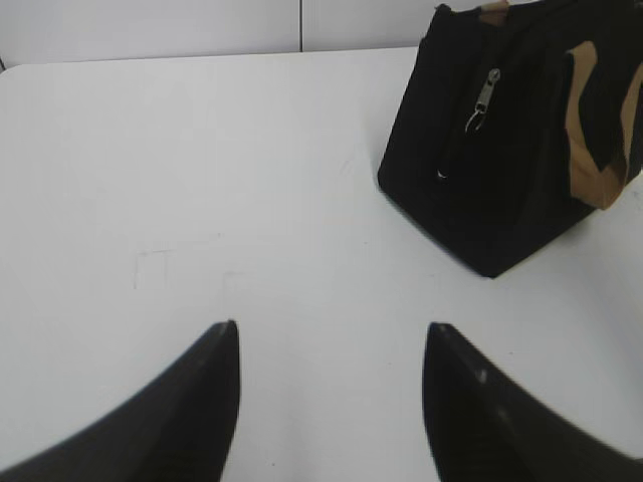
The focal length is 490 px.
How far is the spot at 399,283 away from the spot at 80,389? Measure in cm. 26.2
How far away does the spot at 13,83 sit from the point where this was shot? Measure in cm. 64.6
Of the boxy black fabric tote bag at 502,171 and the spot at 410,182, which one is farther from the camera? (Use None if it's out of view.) spot at 410,182
